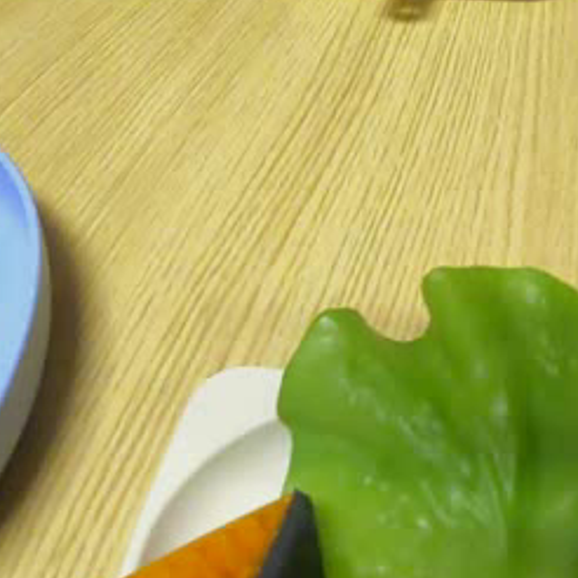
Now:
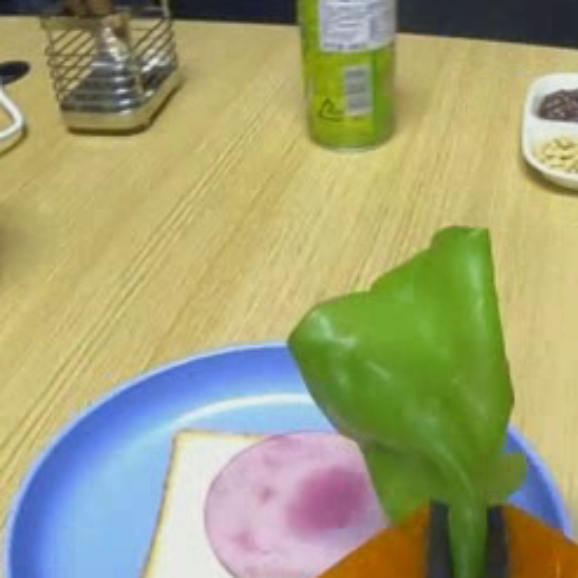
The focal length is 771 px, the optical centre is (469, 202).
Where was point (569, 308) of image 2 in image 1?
[261, 99]
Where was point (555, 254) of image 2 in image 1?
[277, 43]
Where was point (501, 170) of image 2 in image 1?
out of view
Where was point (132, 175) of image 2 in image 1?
out of view
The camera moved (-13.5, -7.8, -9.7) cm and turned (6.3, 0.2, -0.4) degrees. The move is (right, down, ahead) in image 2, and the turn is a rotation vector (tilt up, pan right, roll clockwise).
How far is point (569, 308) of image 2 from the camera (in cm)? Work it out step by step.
Same point in image 1: (261, 99)
Lens distortion: too large to triangulate
Depth by eye ≈ 39.5 cm
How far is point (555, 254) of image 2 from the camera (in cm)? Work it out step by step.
Same point in image 1: (277, 43)
Lens distortion: too large to triangulate
Depth by eye ≈ 43.5 cm
